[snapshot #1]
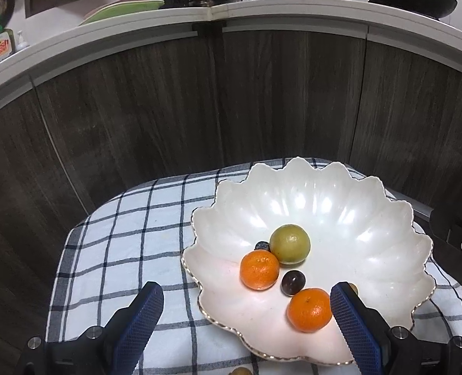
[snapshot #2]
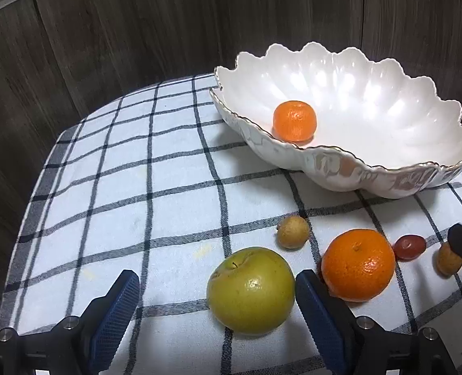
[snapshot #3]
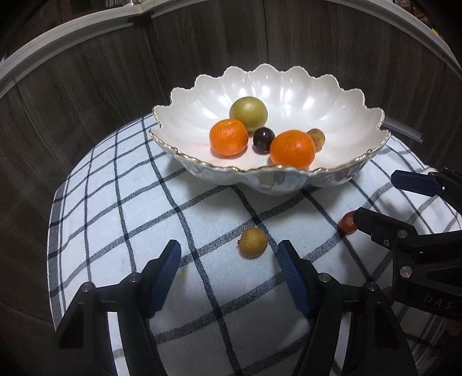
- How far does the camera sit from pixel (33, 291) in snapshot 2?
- 146 millimeters or so.
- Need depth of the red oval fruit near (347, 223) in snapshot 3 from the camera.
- 128 millimeters, roughly.
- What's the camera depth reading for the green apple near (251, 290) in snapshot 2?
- It's about 106 millimeters away.
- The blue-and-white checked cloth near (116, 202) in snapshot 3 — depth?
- 191 millimeters.
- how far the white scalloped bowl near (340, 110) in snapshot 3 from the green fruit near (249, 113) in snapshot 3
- Somewhere around 148 millimeters.
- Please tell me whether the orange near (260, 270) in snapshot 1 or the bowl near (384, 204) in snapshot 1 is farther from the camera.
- The bowl sits farther back.
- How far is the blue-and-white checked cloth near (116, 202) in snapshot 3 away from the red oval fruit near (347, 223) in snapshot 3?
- Just about 252 millimeters.
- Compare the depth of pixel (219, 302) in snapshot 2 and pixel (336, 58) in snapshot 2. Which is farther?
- Farther: pixel (336, 58) in snapshot 2
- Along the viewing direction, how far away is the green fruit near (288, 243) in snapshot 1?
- The camera is 251 millimeters from the green fruit near (288, 243) in snapshot 1.
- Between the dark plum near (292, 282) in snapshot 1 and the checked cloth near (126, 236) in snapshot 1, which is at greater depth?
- The checked cloth is deeper.
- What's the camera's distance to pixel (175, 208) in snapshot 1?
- 387 millimeters.
